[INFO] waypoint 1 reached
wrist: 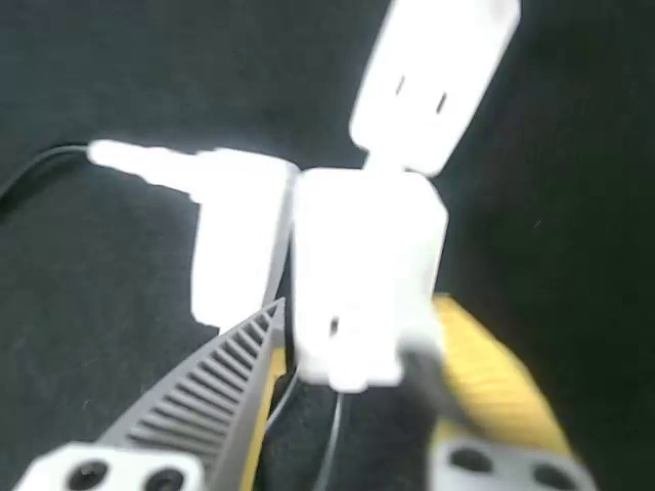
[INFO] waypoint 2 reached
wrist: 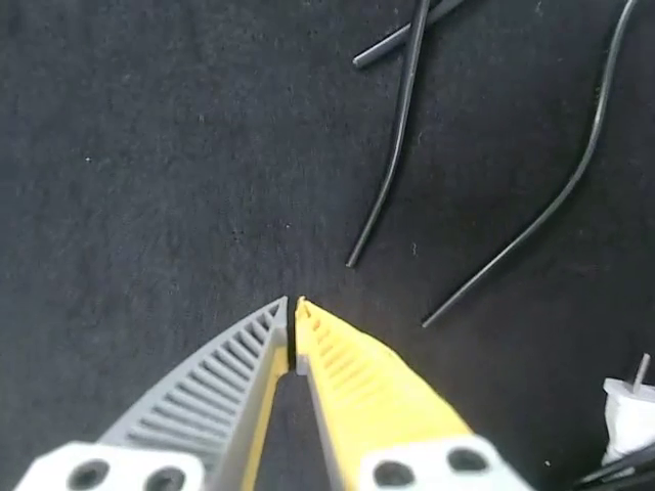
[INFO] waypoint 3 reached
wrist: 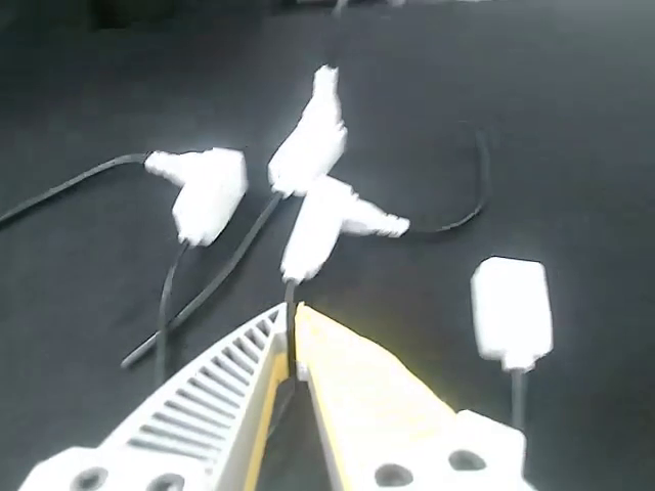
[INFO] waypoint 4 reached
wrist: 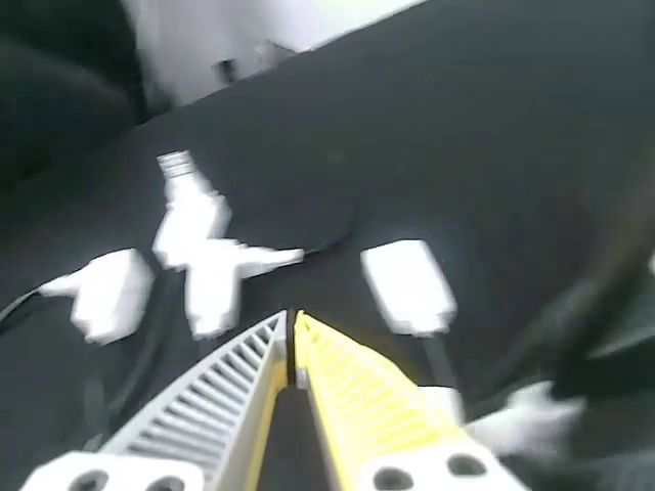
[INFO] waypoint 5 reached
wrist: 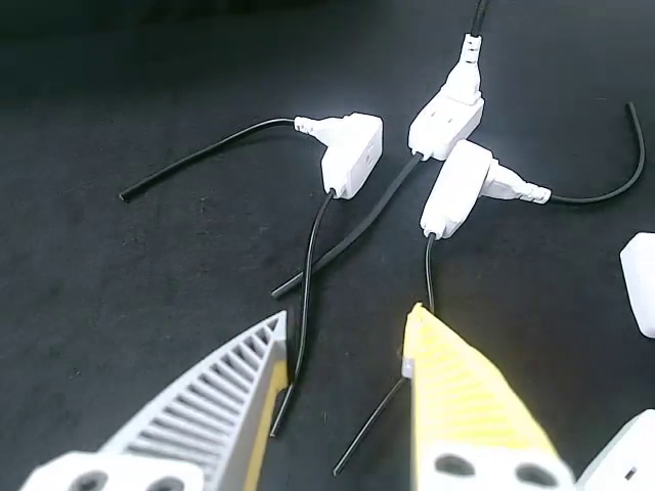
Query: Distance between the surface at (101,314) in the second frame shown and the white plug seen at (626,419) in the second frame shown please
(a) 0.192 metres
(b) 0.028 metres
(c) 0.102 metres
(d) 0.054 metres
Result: a
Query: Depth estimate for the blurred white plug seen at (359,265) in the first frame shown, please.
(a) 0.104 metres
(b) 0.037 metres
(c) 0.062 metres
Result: a
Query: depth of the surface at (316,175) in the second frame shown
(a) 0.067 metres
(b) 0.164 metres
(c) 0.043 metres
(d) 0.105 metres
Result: b
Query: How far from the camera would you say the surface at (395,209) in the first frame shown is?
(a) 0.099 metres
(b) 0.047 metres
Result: a
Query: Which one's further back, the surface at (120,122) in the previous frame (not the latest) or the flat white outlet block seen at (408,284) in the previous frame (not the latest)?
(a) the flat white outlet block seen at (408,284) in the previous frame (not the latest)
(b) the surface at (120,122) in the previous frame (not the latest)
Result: b
